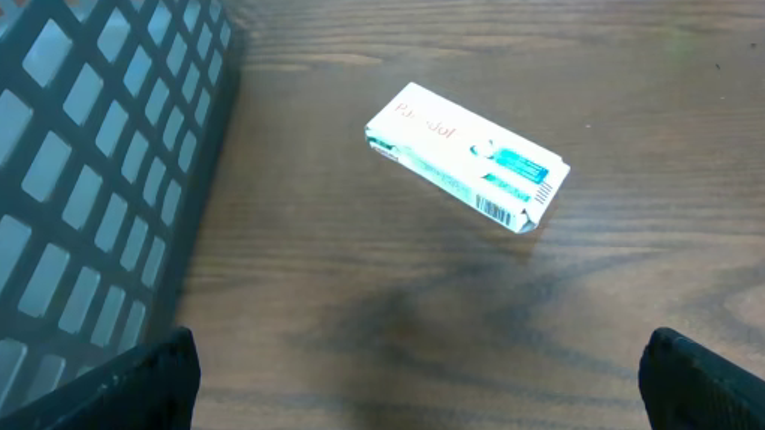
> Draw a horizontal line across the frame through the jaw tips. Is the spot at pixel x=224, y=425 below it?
yes
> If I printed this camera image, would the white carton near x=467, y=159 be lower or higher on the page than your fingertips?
higher
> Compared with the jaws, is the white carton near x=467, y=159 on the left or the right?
right
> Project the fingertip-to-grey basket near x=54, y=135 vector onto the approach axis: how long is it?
about 10.3 centimetres
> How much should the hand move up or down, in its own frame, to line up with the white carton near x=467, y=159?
down: 5.1 centimetres
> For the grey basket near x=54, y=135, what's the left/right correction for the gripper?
left: 14.0 centimetres
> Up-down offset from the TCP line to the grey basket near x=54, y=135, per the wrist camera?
up: 0.7 centimetres
